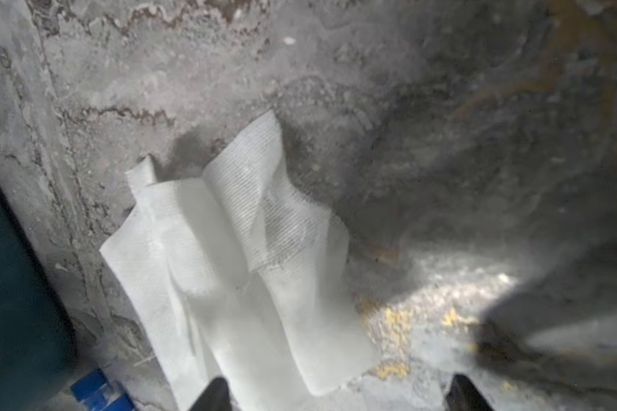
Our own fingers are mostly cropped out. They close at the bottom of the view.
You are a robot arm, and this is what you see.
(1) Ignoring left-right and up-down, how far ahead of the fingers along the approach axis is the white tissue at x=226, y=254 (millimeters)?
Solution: Approx. 39 mm.
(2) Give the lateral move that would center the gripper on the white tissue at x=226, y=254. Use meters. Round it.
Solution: Left 0.04 m.
